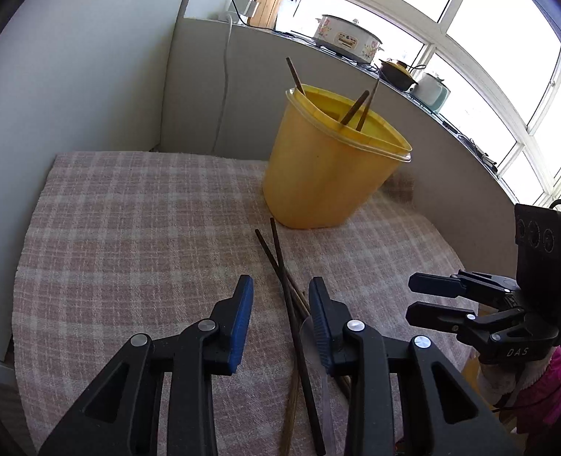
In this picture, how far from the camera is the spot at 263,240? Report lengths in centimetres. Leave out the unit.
23.7
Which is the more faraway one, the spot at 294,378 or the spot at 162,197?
spot at 162,197
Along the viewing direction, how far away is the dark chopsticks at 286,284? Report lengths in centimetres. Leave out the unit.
21.2
